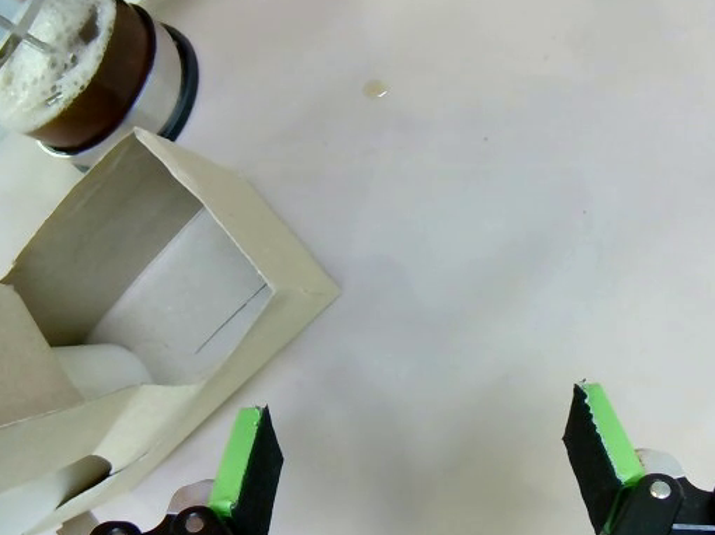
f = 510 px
Question: What's the distance from my viewpoint to pixel (x=604, y=408)?
Answer: 0.109 m.

Question: what is distance of the carrier at (x=125, y=345) to the camera
Answer: 0.269 m.

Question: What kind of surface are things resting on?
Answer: A plain, pale whitish surface.

Question: The drink at (x=77, y=88) from the carrier at (x=125, y=345), distance?
Answer: 0.143 m.

Question: Camera distance of the drink at (x=77, y=88)?
Answer: 0.199 m.

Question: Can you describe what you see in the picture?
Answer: A beige cardboard holder with open compartments and something white inside sits on a pale surface beside a clear container of foamy brown liquid, with a small wet drop nearby and your two green and black gripper fingers at the bottom.

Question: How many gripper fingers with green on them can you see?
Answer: There are two gripper fingers with green on them.

